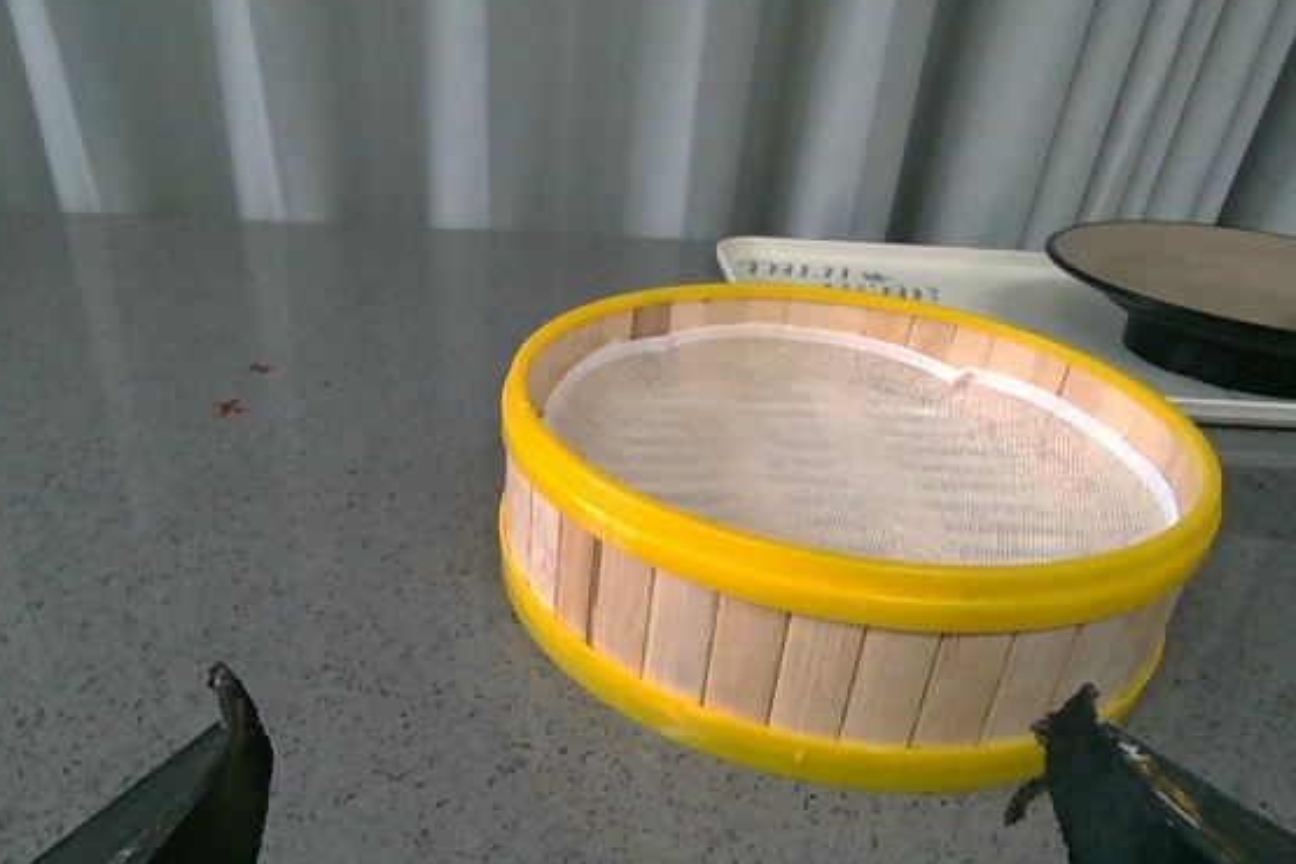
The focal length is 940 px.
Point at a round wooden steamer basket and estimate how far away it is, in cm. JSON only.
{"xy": [788, 659], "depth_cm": 22.4}
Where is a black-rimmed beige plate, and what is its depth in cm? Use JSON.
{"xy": [1229, 332], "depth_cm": 44.7}
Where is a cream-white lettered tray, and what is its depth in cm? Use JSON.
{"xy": [1016, 286], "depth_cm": 66.4}
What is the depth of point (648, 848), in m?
0.221
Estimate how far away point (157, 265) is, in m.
0.629
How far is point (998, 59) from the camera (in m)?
0.643
